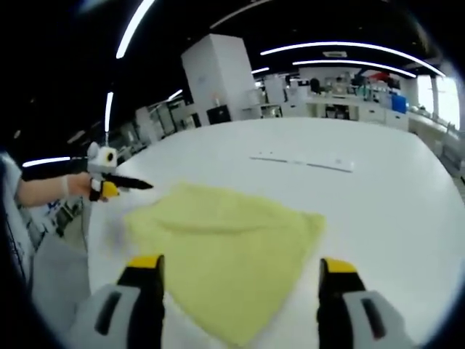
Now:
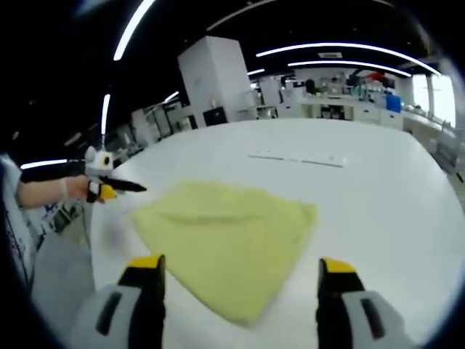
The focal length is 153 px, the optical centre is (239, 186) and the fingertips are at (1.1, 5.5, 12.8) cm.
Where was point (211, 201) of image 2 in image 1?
[209, 207]
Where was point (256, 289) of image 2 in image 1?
[254, 310]
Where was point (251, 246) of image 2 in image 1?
[249, 262]
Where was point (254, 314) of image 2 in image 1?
[251, 336]
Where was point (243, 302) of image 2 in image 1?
[240, 324]
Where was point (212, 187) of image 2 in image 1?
[211, 191]
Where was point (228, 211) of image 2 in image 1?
[226, 220]
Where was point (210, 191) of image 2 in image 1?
[208, 196]
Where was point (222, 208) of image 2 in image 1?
[220, 216]
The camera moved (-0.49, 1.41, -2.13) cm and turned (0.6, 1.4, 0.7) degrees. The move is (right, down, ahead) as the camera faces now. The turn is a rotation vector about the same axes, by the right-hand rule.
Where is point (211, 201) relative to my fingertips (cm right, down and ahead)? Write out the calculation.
In image 1: (209, 207)
Lens distortion: small
Corrected for the turn = (209, 207) rotated by (-0.6, -1.4, -0.7) degrees = (205, 209)
Shift in y = 209 - 201 = 8 px, too small to triangulate
Depth by eye ~ 30.7 cm
Right of the camera = (x - centre x) * depth / focal length = (211 - 239) * 30.7 / 153 = -5.6 cm
Down from the camera = (y - centre y) * depth / focal length = (201 - 186) * 30.7 / 153 = 3.0 cm
From the fingertips = (right, down, depth) - fingertips = (-5.6, 3.0, 30.7) - (1.1, 5.5, 12.8) = (-6.7, -2.5, 17.9) cm
Between the fingers? no
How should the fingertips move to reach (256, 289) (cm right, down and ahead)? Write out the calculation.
In image 1: (254, 310)
Lens distortion: too large to triangulate
Depth by eye ~ 14.5 cm
Right of the camera ~ 1.9 cm
Down from the camera ~ 11.7 cm
From the fingertips = (right, down, depth) - fingertips = (1.9, 11.7, 14.5) - (1.1, 5.5, 12.8) = (0.8, 6.2, 1.7) cm
Between the fingers? no
